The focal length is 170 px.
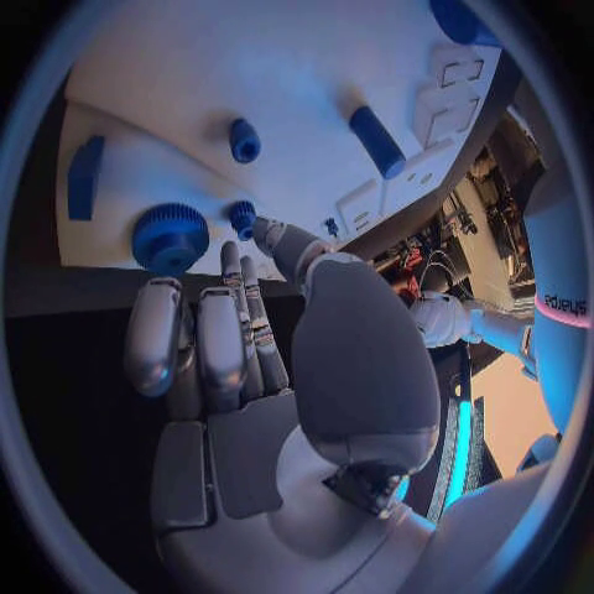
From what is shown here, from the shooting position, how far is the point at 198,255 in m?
0.123

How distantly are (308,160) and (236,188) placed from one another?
5.2 cm

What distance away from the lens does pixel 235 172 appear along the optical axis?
0.284 ft

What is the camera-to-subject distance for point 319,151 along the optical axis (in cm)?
9.8

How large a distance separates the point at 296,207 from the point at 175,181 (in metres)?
0.107

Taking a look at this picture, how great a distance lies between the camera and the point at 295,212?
159mm

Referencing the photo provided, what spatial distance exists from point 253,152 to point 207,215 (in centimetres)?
6.8

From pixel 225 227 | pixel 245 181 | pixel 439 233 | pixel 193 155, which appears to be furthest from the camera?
pixel 439 233

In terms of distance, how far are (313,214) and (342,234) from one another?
0.114 meters

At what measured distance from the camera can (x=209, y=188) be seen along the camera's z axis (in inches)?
3.57

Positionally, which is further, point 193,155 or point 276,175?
point 276,175

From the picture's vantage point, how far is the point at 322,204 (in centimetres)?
16.6

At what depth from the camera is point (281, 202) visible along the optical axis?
0.135 metres

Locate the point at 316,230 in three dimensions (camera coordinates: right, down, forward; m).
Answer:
(0.032, -0.071, 0.216)

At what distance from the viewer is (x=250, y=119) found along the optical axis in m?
0.062

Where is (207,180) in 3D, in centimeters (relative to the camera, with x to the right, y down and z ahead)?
(-5.1, -5.6, 8.3)

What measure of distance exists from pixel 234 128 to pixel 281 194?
2.72 inches

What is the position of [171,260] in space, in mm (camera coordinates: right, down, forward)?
(-91, -22, 106)

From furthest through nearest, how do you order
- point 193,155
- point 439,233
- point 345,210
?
point 439,233 > point 345,210 > point 193,155

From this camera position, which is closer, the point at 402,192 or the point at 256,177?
the point at 256,177

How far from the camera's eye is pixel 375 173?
0.143 m

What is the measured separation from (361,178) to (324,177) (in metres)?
0.049
